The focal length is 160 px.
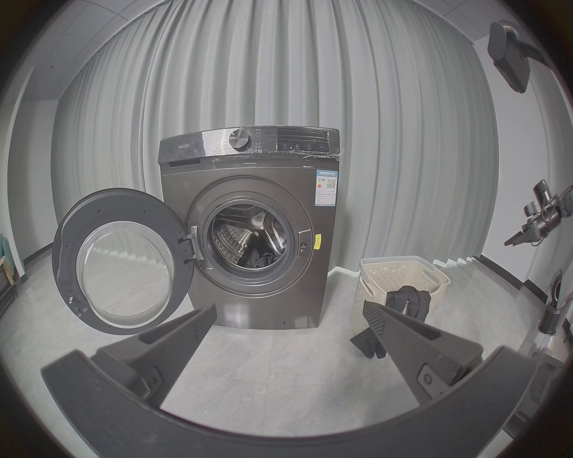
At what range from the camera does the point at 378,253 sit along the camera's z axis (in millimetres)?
1067

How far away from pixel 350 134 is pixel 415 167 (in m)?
0.53

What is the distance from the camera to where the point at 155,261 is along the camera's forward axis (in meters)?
0.35

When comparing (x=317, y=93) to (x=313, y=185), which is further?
(x=317, y=93)

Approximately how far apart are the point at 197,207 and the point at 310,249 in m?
0.41

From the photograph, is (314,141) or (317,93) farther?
(317,93)

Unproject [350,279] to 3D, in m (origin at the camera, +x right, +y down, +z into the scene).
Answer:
(0.469, 0.386, 1.060)

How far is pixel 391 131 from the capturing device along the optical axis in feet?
2.61

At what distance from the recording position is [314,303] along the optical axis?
0.61 m

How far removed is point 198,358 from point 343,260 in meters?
1.11

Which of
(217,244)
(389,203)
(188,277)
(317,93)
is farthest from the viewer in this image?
(389,203)

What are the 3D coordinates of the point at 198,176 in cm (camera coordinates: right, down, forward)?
(-27.6, -16.1, 43.2)

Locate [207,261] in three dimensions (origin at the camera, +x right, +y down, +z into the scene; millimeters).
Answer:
(-301, 128, 541)

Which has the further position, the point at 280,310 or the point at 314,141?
the point at 280,310

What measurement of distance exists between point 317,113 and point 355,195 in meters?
0.60

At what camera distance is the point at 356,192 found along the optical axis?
980 mm

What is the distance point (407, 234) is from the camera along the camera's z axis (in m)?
1.00

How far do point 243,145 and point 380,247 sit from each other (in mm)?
1119

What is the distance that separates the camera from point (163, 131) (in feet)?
2.60

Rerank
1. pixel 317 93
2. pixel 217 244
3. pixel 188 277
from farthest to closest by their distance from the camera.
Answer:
1. pixel 317 93
2. pixel 217 244
3. pixel 188 277

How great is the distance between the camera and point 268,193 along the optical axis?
46.7cm

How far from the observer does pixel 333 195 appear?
0.47 meters

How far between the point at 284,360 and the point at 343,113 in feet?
4.33
